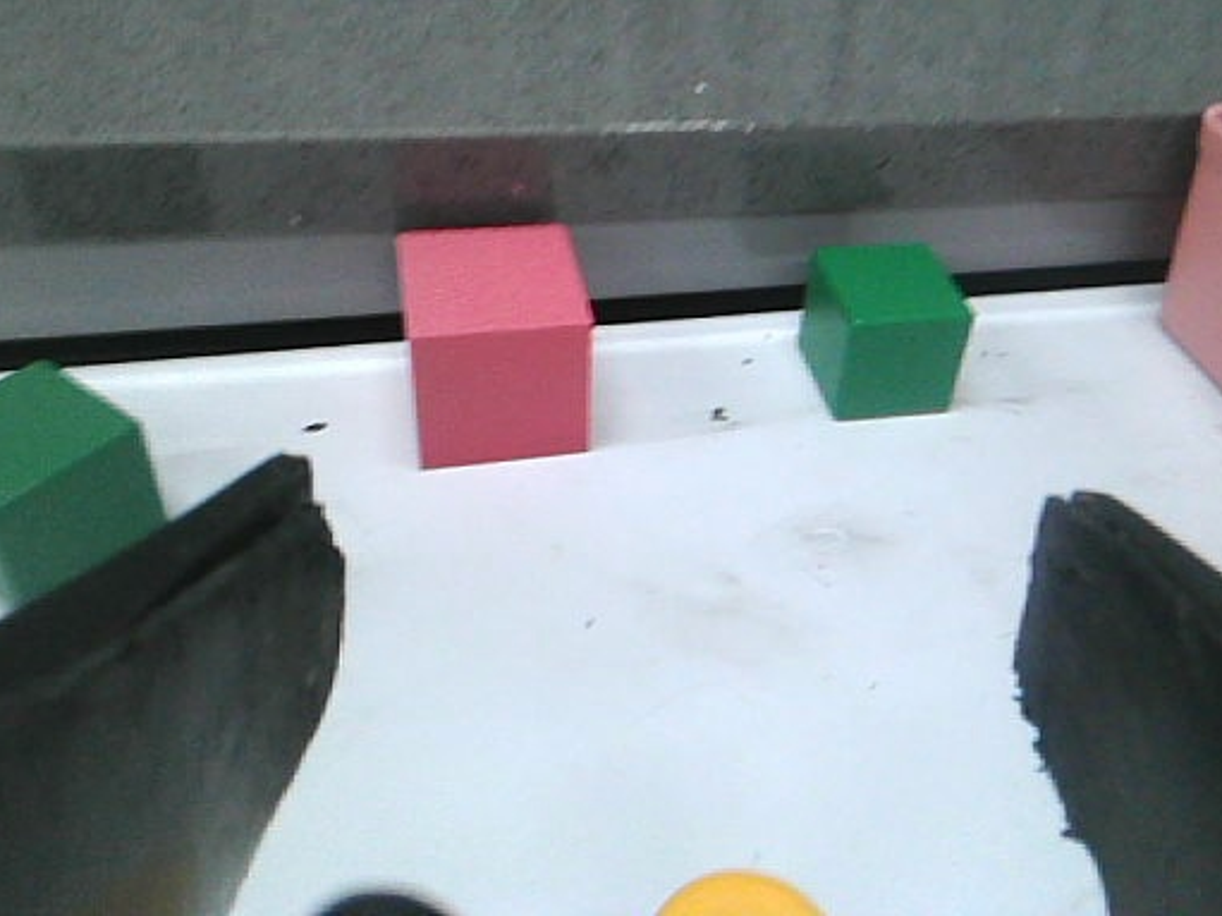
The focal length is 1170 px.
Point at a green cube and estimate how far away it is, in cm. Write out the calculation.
Pixel: (886, 312)
Edges: (881, 244), (890, 414)
Span in the image = sqrt((890 - 881)**2 + (414 - 244)**2) = 170 px
Physical span ~ 6.6 cm
Depth = focal length * physical span / span in the image = 1170 * 6.6 / 170 = 45.4 cm
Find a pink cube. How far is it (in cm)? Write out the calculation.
Pixel: (493, 295)
Edges: (488, 229), (513, 457)
Span in the image = sqrt((513 - 488)**2 + (457 - 229)**2) = 229 px
Physical span ~ 8.2 cm
Depth = focal length * physical span / span in the image = 1170 * 8.2 / 229 = 41.9 cm
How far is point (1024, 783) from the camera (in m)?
0.335
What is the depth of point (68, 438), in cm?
33.7
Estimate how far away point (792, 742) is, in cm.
33.8
